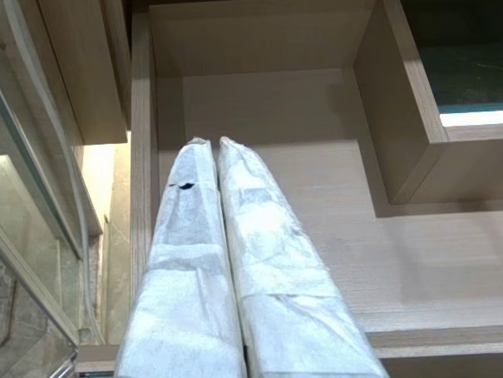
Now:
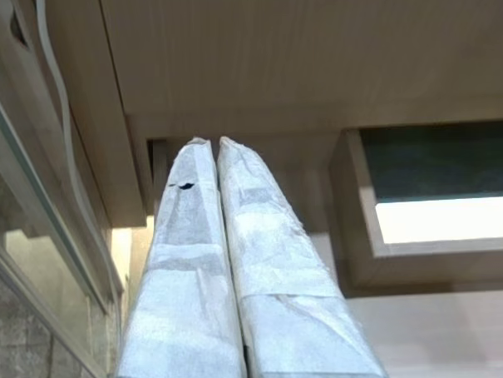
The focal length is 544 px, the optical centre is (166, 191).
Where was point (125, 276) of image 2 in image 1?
[104, 217]
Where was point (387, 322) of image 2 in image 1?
[439, 246]
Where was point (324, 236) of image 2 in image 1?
[352, 145]
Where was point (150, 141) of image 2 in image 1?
[127, 2]
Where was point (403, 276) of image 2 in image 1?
[459, 184]
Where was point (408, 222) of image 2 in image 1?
hidden
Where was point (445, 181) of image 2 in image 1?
[498, 88]
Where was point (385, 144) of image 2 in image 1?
[421, 48]
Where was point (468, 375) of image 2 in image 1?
out of view
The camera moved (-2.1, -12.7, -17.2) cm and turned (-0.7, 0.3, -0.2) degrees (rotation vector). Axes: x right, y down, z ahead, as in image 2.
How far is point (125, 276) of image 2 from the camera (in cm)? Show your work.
Match in image 1: (104, 217)
Lens distortion: small
Without the rotation = (104, 217) rotated by (0.7, -0.3, 0.2) degrees = (101, 210)
Disparity in y = 210 − 276 = -66 px
Pixels from centre = 210 − 191 = 19 px
Depth = (focal length × move down − pixels from centre × move ahead) ÷ disparity = (544 × (-12.7) − 19 × (-17.2)) ÷ (-66) = (-6908.8 − (-326.8)) ÷ (-66) = -6582 ÷ (-66) = 99.7 cm
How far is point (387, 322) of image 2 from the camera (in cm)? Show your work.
Match in image 1: (439, 246)
Lens distortion: small
Without the rotation = (439, 246) rotated by (0.7, -0.3, 0.2) degrees = (435, 240)
Disparity in y = 240 − 322 = -82 px
Pixels from centre = 240 − 191 = 49 px
Depth = (focal length × move down − pixels from centre × move ahead) ÷ disparity = (544 × (-12.7) − 49 × (-17.2)) ÷ (-82) = (-6908.8 − (-842.8)) ÷ (-82) = -6066 ÷ (-82) = 74.0 cm
